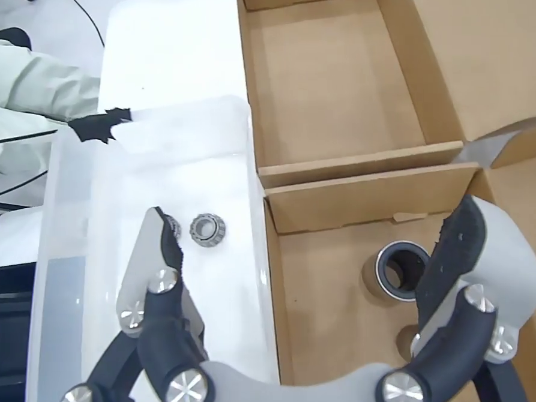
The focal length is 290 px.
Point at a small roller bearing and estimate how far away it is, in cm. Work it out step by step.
Position in the image: (206, 228)
Endpoints: (189, 230), (225, 230)
Apparent span = 225 − 189 = 36 px
Real span ≈ 3.8 cm
Depth = focal length × real span ÷ apparent span = 290 × 3.8 ÷ 36 = 30.6 cm
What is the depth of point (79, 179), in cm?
29.1
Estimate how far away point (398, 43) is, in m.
0.38
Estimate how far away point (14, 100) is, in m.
0.60
